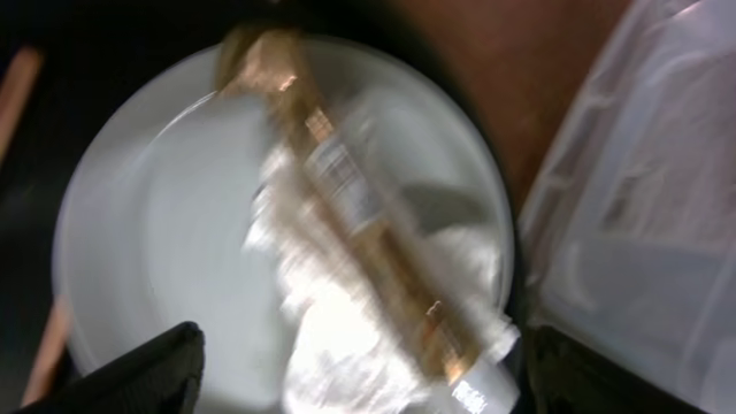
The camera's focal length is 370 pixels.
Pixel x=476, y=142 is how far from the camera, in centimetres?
16.6 cm
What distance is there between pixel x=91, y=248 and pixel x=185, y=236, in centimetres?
3.7 cm
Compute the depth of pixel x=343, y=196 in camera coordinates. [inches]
4.9 in
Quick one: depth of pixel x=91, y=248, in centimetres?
15.6 cm
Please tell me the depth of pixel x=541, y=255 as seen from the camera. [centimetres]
19.1 cm
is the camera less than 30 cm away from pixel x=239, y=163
yes
